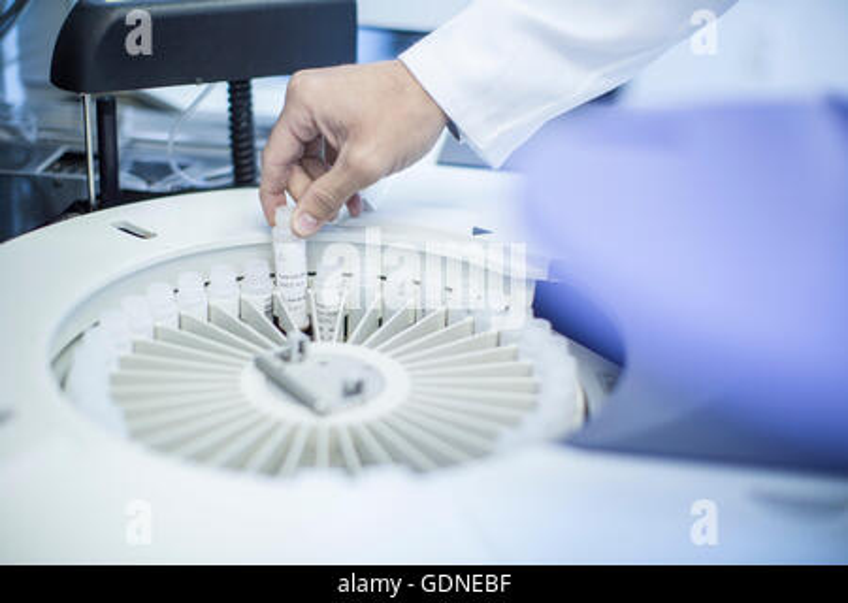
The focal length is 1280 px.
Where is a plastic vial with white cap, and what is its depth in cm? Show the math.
Location: (291, 268)
Edges: (281, 206), (302, 328)
Apparent span = √((302 - 281)² + (328 - 206)²) = 124 px
True span ≈ 7.2 cm
Depth = focal length × true span / apparent span = 1280 × 7.2 / 124 = 74.3 cm
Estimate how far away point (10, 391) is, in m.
0.595
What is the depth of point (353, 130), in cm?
75.6
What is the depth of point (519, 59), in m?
0.784
